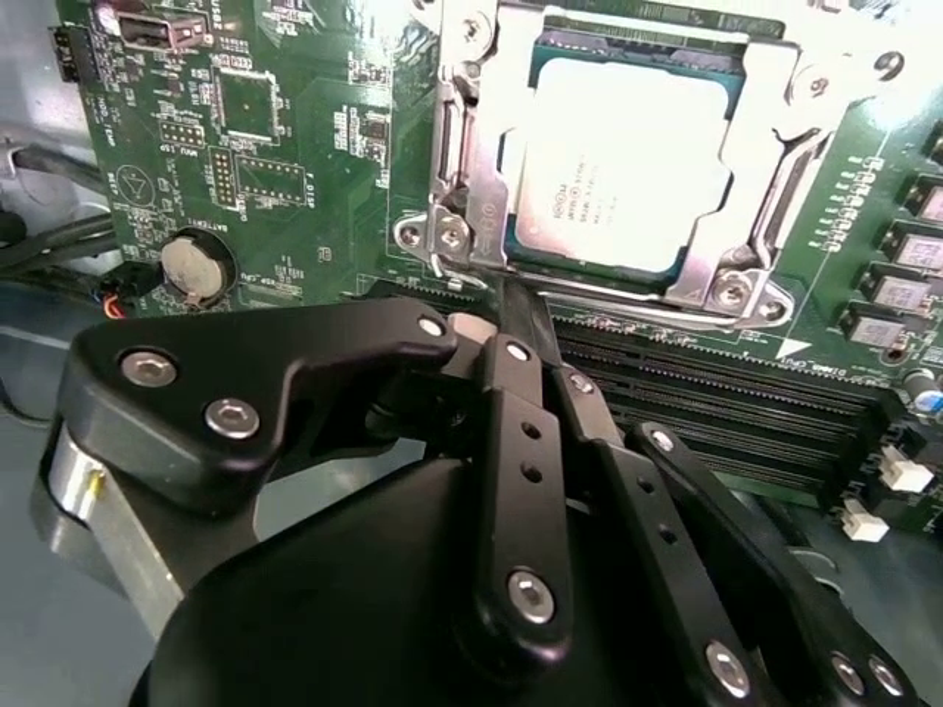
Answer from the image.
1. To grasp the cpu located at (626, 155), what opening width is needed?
~4.5cm.
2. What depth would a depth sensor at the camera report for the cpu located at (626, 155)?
~12.7cm.
